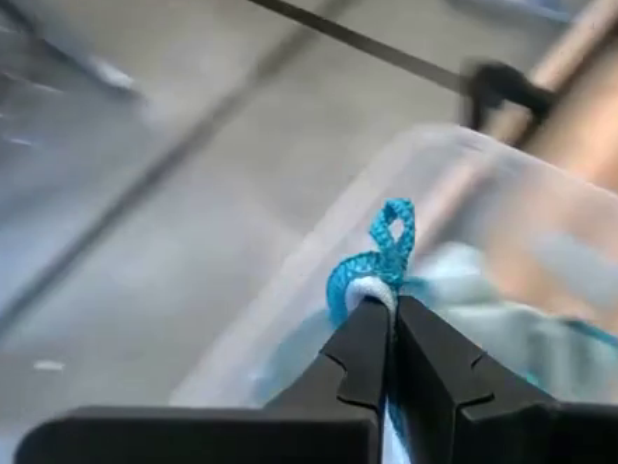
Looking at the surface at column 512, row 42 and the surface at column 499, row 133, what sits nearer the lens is the surface at column 499, row 133.
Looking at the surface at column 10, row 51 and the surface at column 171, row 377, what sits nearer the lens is the surface at column 171, row 377.
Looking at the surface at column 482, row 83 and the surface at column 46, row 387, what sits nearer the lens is the surface at column 482, row 83.
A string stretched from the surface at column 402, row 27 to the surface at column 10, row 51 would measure 2.0 metres.
